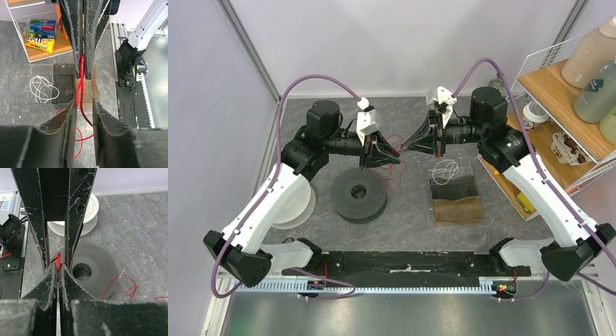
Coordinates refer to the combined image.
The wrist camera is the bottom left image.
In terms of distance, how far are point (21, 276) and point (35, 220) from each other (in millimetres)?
449

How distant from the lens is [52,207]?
0.18 meters

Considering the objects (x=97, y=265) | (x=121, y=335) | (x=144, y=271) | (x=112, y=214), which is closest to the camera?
(x=121, y=335)

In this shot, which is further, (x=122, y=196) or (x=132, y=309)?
(x=122, y=196)

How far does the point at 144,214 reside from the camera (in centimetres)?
71.5

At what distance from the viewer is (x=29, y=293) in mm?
84

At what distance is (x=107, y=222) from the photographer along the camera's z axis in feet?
2.27

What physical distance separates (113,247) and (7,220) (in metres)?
0.36

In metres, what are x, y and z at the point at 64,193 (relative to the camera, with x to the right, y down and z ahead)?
(-0.018, -0.055, 0.163)

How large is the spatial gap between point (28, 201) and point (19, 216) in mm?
609

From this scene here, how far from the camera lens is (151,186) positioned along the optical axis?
0.85 metres

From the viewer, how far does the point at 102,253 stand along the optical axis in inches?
21.29

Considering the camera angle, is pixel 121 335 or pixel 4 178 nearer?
pixel 121 335

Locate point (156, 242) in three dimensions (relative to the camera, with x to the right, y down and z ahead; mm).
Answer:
(249, -33, 644)

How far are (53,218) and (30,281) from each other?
41.3 cm

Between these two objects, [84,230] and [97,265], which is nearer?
[97,265]

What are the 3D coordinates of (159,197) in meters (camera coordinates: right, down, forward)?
(0.311, -0.229, 0.767)

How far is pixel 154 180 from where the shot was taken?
0.83m

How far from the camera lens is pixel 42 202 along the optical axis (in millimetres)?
152

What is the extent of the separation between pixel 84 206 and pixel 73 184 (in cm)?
2.3

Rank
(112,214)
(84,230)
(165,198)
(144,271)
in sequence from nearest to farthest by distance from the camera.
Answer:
(144,271) → (84,230) → (112,214) → (165,198)

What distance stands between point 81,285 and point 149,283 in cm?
51.1

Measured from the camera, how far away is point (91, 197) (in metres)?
0.67
